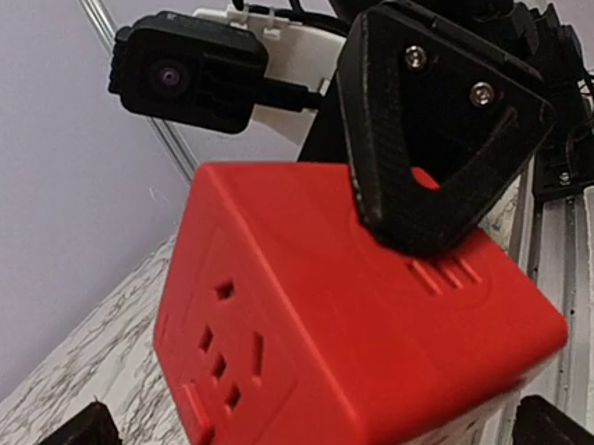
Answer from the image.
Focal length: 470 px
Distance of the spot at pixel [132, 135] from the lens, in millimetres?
950
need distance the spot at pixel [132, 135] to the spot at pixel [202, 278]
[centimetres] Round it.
95
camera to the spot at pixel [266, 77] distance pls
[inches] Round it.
7
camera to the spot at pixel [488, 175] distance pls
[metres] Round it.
0.10
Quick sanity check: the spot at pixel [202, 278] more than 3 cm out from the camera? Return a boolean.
True
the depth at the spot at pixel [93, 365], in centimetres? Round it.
58
